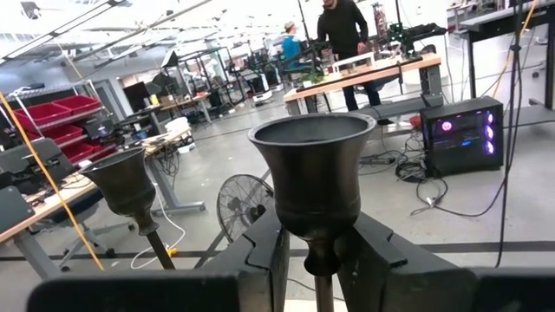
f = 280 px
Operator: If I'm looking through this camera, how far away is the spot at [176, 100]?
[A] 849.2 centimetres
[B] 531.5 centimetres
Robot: B
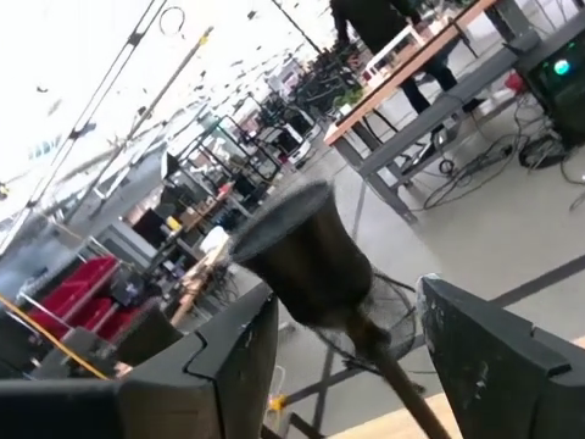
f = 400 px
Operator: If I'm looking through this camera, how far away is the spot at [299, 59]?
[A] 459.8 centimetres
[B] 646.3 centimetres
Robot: A
